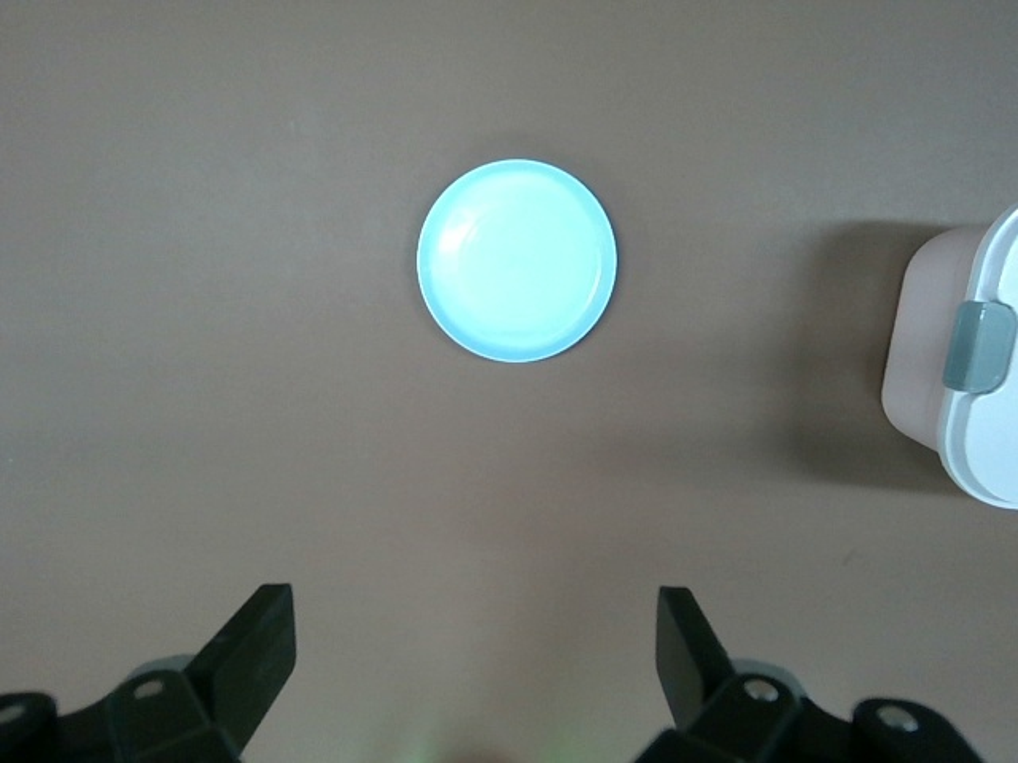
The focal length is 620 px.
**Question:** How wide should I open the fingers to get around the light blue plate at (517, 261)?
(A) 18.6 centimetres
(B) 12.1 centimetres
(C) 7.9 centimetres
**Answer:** (A) 18.6 centimetres

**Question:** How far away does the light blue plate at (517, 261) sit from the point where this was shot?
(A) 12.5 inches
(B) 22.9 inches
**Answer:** (B) 22.9 inches

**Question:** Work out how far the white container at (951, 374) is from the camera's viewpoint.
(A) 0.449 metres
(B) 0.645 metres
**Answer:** (A) 0.449 metres

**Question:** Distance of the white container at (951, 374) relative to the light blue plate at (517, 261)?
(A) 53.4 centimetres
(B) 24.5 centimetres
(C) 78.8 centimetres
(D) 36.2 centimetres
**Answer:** (D) 36.2 centimetres

